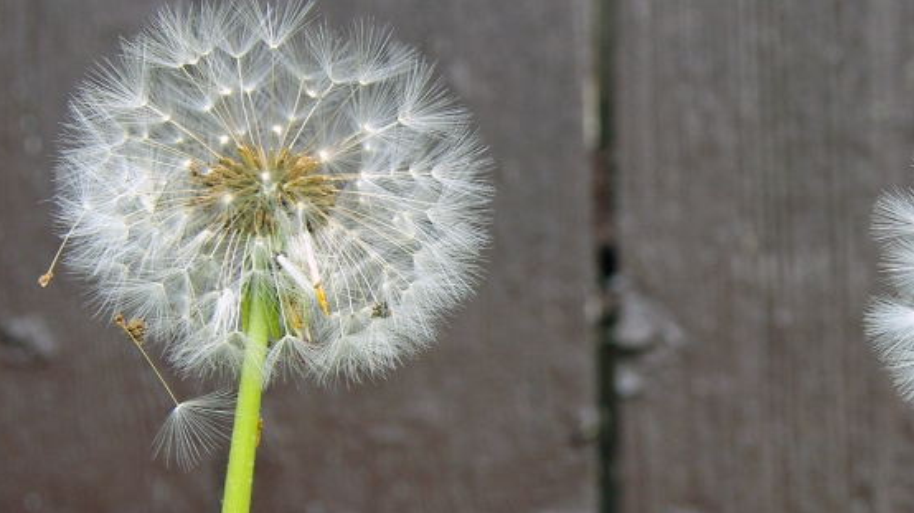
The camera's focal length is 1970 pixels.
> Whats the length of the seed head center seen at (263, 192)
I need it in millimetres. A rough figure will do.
16 millimeters
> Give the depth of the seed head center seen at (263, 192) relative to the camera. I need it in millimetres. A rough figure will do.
212 millimeters
